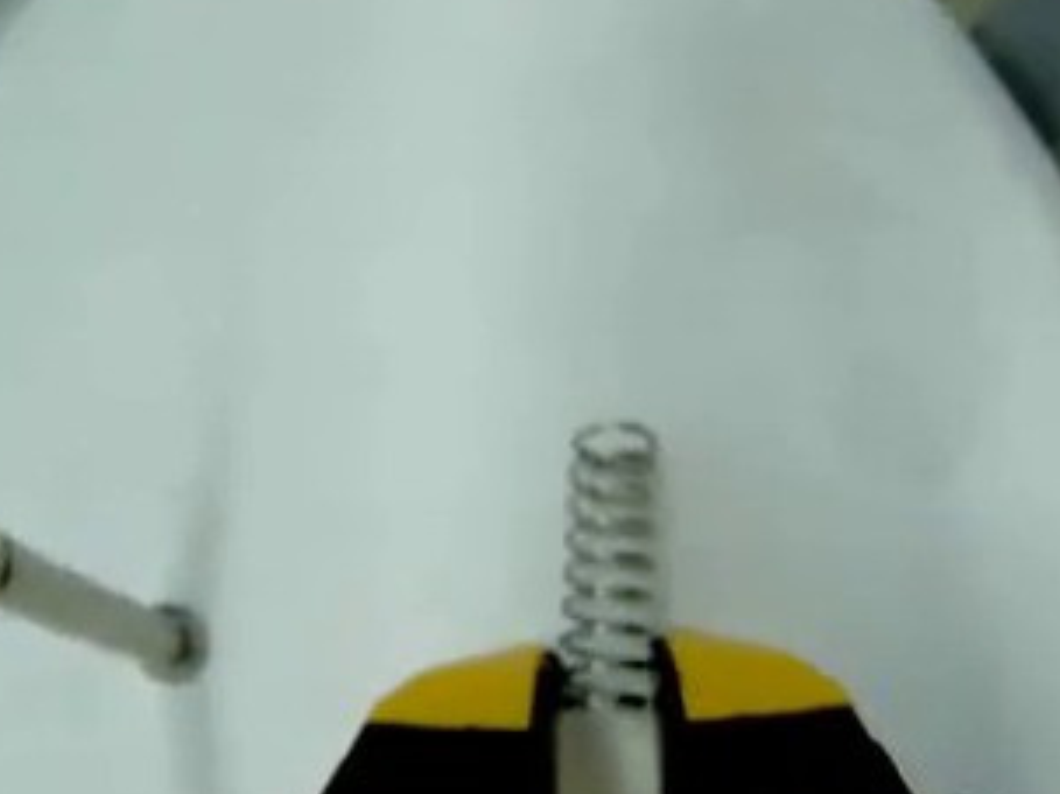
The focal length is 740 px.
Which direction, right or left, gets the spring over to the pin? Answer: Left.
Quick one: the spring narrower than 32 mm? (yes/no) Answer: Yes.
